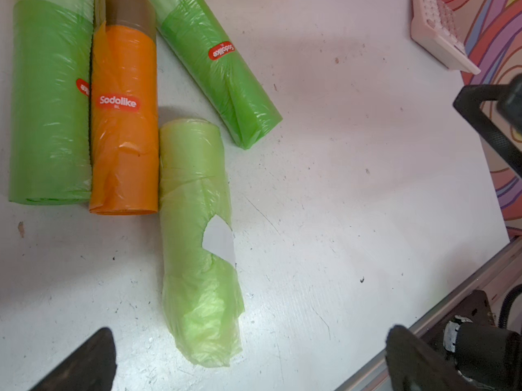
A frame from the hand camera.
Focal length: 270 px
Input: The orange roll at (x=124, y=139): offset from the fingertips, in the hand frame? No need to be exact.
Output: 8 centimeters to the left, then 4 centimeters up, then 11 centimeters forward.
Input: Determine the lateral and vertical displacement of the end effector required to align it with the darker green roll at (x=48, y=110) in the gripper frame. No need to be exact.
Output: 12 centimeters to the left, then 5 centimeters up.
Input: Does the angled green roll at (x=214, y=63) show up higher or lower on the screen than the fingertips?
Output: Higher.
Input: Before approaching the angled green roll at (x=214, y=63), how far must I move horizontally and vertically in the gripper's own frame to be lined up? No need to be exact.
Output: 3 centimeters to the left, then 7 centimeters up.
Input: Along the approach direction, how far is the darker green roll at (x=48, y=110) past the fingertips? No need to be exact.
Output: 10 centimeters.
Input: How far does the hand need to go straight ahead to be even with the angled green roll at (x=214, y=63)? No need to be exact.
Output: 18 centimeters.
